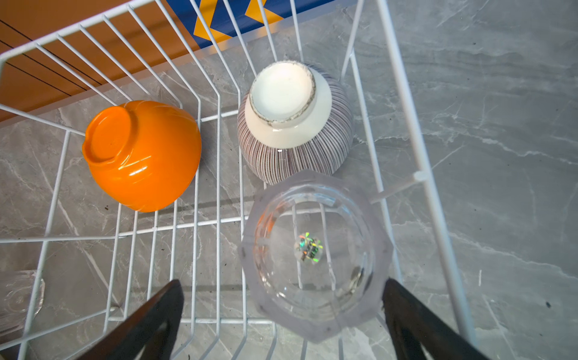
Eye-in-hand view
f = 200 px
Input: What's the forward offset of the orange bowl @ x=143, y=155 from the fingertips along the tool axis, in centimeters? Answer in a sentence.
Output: The remaining forward travel before the fingers are even with the orange bowl @ x=143, y=155 is 11 centimeters.
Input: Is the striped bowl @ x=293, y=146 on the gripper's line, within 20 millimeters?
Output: No
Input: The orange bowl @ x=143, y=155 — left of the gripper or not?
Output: Yes
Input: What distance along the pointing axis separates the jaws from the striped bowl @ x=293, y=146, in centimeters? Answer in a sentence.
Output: Along where the gripper points, the separation between its tips and the striped bowl @ x=293, y=146 is 8 centimeters.
